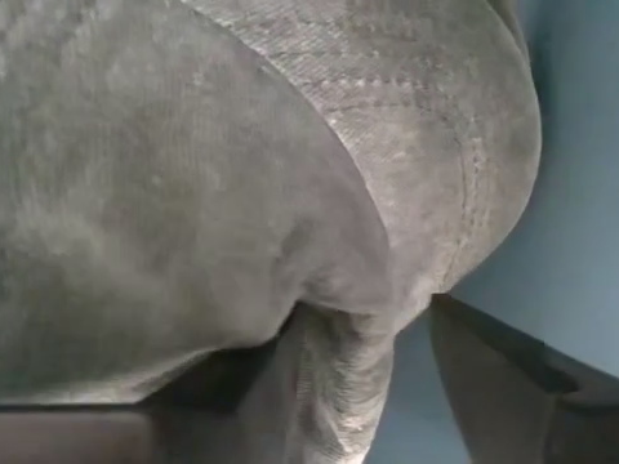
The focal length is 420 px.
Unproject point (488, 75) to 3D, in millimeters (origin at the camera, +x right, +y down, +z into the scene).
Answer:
(45, -39, 103)

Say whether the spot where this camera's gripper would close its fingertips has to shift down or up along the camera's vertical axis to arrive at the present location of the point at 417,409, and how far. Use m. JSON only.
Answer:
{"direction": "down", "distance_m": 0.049}

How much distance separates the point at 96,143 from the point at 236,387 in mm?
49

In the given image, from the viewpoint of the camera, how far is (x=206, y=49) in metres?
0.076

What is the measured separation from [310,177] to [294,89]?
0.017 metres

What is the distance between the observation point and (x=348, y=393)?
104mm

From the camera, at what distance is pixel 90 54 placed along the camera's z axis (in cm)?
7.3

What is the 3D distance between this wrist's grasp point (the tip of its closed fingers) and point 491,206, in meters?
0.048

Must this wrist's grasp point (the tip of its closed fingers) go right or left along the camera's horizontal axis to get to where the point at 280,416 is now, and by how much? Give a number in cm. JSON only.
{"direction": "left", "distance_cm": 1.9}

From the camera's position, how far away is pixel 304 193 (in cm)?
8.5

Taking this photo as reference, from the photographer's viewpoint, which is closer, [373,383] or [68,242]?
[68,242]

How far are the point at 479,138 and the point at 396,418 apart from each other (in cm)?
11.1

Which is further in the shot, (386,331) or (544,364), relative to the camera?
(386,331)

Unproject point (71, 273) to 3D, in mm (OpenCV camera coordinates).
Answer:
(-44, 8, 78)

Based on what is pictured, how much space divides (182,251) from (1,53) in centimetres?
4.5

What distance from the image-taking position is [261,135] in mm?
81

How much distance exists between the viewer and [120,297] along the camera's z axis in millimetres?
79

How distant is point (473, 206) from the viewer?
0.112 m

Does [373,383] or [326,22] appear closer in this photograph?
[326,22]

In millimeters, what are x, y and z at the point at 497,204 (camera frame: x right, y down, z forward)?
(54, -8, 118)

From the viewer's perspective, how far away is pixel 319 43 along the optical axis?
0.083 metres

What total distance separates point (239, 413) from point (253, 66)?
0.196ft

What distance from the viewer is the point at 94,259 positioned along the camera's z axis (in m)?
0.078

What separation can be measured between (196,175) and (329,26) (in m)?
0.040

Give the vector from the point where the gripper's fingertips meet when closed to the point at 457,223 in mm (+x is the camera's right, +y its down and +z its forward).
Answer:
(26, -22, 1)
